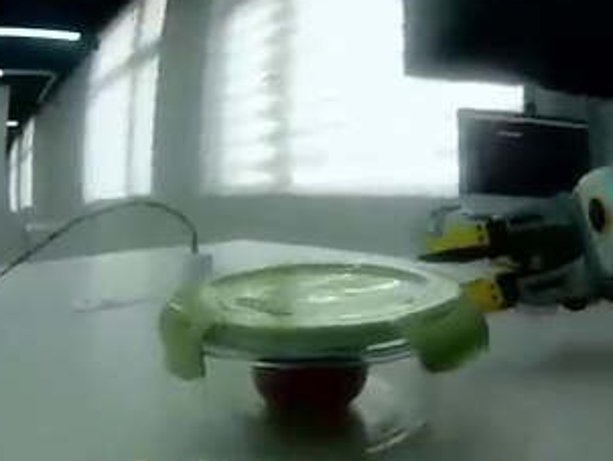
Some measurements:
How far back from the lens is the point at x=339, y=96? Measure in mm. 1772 mm
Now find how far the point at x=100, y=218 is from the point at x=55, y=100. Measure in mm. 2847 mm
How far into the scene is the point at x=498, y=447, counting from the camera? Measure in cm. 20 cm
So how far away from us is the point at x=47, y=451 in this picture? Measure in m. 0.18 m
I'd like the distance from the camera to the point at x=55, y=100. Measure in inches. 202 in
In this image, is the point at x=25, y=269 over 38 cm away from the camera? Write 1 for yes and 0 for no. 1
